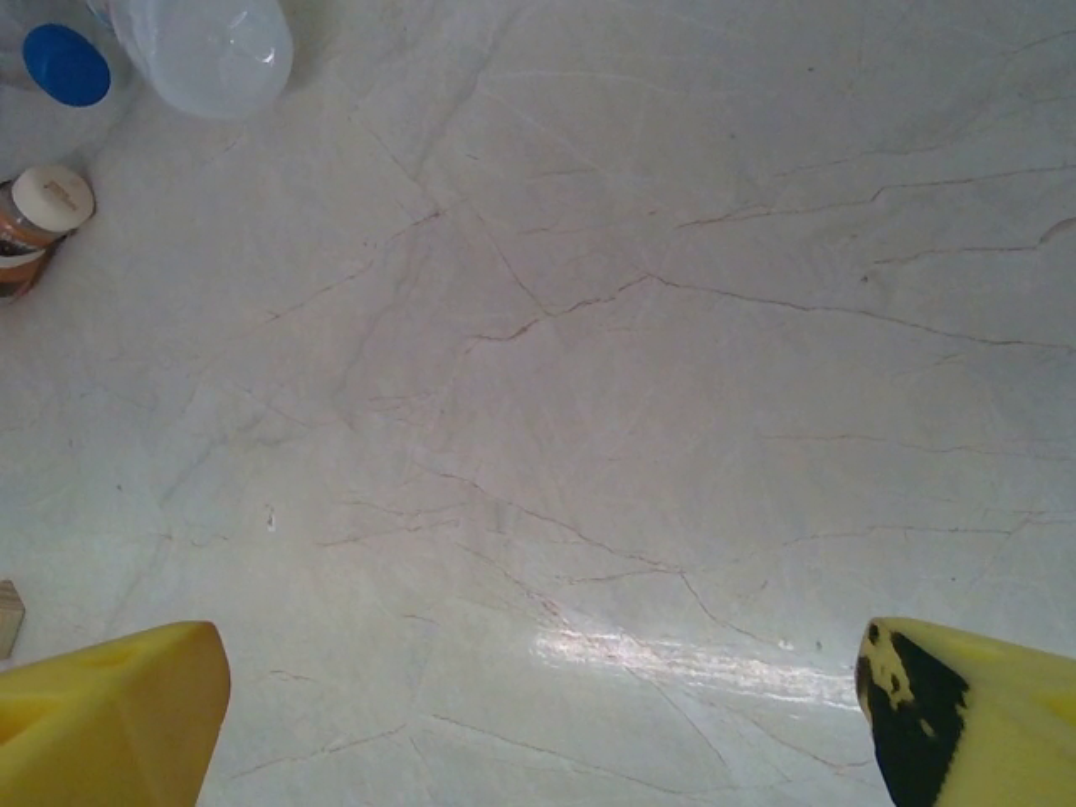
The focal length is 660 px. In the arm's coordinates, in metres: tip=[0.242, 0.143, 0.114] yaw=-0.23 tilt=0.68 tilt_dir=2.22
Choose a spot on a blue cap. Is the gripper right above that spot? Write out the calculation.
Blue cap: at (69, 68)
Going straight down, the gripper lands at: (740, 516)
Offset right in the image ≈ -0.286 m
Offset up in the image ≈ 0.179 m
Image right, in the arm's axes = (cos(yaw), sin(yaw)) = (cos(-0.23), sin(-0.23)) = (0.974, -0.228)
Image up, in the arm's axes = (-sin(yaw), cos(yaw)) = (0.228, 0.974)
Move = offset right × image right + offset up × image up = -0.286 × (0.974, -0.228) + 0.179 × (0.228, 0.974) = (-0.238, 0.240) m
Target = tip + move = (0.242, 0.143) + (-0.238, 0.240) = (0.004, 0.383) m
Length of the move = √((-0.238)² + 0.240²) = 0.338 m
Lined up (within 0.02 m)? 0.338 ≥ 0.02, so no
